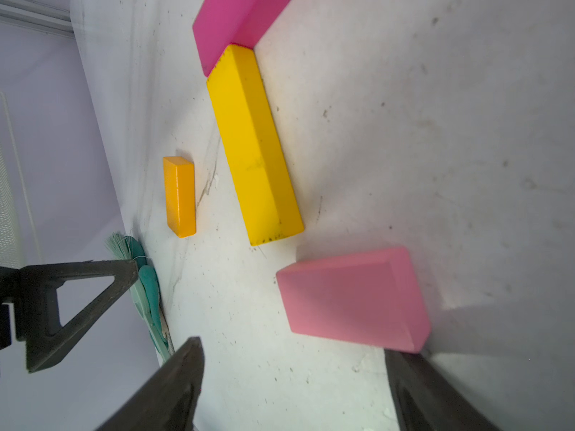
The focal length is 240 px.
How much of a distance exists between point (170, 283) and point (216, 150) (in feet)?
0.719

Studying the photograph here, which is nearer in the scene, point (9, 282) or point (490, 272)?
point (490, 272)

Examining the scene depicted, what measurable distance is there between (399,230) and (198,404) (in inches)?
14.41

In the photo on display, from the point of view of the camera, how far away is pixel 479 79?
0.063 m

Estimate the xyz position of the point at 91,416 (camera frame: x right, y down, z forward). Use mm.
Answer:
(-364, 349, 465)

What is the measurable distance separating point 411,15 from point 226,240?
0.524ft

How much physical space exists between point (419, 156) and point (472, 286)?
42 mm

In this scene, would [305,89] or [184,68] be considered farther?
[184,68]

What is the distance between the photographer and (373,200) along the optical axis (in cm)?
9.2

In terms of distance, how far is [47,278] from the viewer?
18.7 cm

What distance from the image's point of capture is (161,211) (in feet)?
0.955

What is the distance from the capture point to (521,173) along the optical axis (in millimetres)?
61

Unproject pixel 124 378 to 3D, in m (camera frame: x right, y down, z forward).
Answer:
(-0.327, 0.305, 0.501)

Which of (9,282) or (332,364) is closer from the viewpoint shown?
(332,364)

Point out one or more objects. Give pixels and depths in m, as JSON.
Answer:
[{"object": "long yellow block", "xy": [254, 145], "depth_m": 0.115}, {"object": "pink block", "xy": [352, 299], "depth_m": 0.090}]

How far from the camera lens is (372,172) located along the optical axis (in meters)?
0.090

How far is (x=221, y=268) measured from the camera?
19.9 cm

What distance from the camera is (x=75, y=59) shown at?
52.3 centimetres
